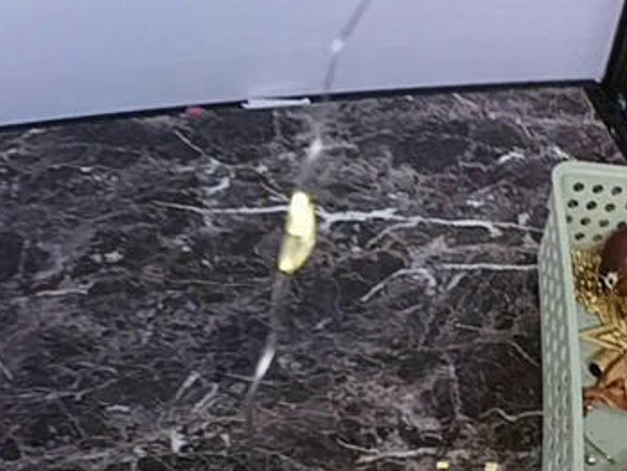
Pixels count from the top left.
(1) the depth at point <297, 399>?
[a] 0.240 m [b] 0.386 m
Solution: [b] 0.386 m
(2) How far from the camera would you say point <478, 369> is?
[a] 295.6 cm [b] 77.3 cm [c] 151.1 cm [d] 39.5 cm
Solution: [d] 39.5 cm
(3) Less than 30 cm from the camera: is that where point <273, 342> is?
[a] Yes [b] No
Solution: [b] No
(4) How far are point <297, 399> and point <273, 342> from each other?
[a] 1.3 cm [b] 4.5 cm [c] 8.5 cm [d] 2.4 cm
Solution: [b] 4.5 cm
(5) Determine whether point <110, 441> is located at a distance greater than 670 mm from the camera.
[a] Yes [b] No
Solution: [b] No
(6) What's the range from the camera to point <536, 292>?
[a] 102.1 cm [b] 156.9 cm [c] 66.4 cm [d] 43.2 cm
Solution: [d] 43.2 cm
